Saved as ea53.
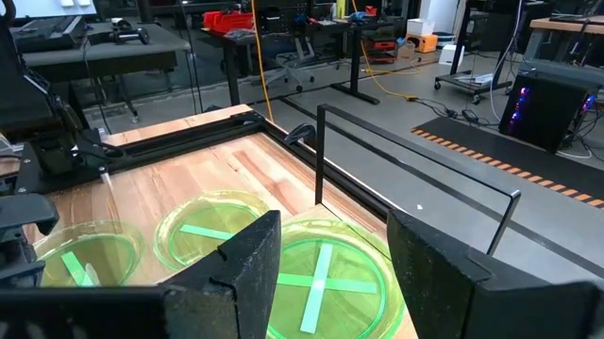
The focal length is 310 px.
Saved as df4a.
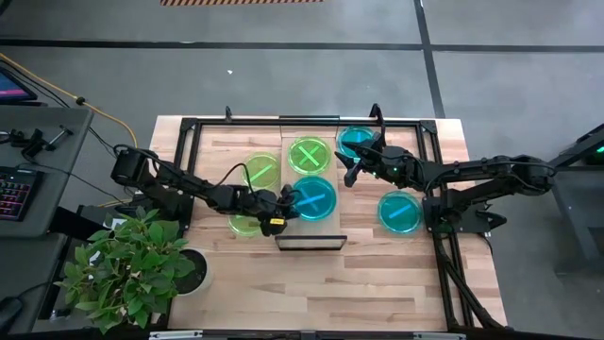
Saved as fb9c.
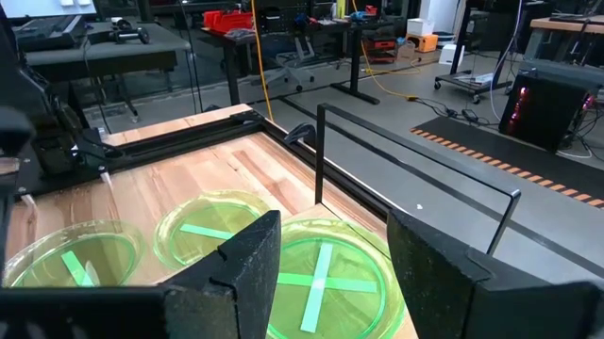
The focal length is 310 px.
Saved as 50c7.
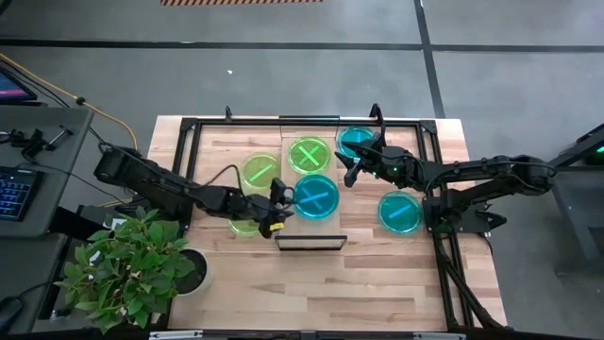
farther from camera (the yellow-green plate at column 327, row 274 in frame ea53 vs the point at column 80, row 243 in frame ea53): the point at column 80, row 243 in frame ea53
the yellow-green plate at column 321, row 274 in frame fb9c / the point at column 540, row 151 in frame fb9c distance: 104.5 in
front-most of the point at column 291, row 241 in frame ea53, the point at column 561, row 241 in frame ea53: the point at column 291, row 241 in frame ea53
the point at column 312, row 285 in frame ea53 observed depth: 11.6 in
